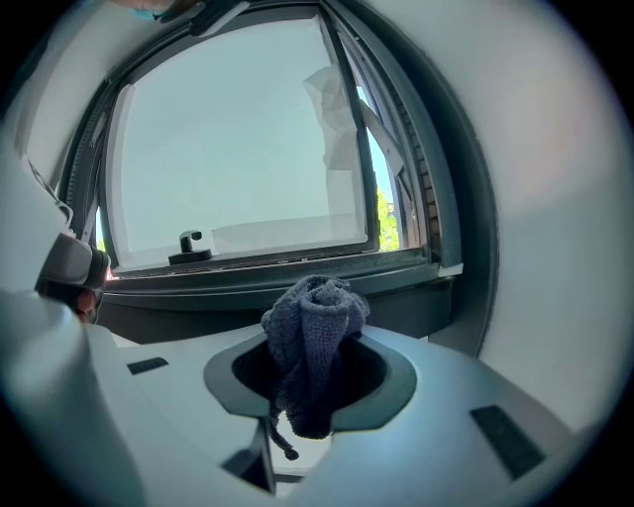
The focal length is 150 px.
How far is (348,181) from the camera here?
289 millimetres

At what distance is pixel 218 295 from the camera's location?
11.7cm

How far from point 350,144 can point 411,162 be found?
0.11 meters

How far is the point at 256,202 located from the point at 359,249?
0.23 metres

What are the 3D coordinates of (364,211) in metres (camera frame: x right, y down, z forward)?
(0.093, -0.072, 0.273)

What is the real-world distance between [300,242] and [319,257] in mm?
63

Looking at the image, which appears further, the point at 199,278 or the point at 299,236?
the point at 299,236

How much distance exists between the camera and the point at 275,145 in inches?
10.72

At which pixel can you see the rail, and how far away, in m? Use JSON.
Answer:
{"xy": [296, 273], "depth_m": 0.132}

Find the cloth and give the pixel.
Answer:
(311,337)

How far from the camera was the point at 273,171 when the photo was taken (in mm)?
284

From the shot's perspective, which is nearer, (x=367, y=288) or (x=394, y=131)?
(x=367, y=288)

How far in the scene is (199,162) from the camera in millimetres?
264

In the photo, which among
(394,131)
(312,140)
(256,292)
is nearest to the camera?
(256,292)

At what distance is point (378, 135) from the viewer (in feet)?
0.64

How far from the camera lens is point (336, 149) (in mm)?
208

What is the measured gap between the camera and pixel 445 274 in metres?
0.11

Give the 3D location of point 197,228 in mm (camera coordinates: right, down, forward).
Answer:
(-274, -49, 294)

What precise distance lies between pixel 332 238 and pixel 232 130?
1.100 feet
